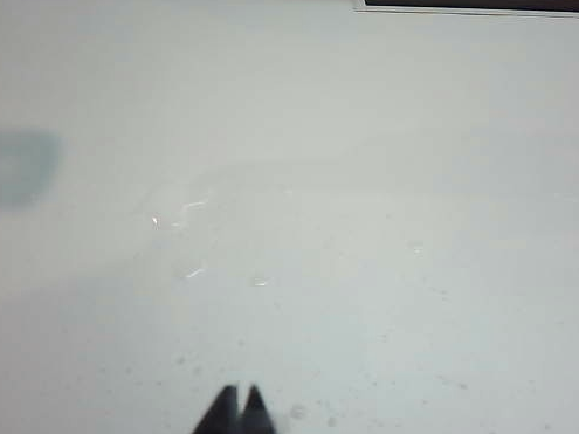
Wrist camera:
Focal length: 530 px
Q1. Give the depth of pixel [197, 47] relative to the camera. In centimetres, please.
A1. 50.8

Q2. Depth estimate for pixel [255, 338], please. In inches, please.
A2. 10.0

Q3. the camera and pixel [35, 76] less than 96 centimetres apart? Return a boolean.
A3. true

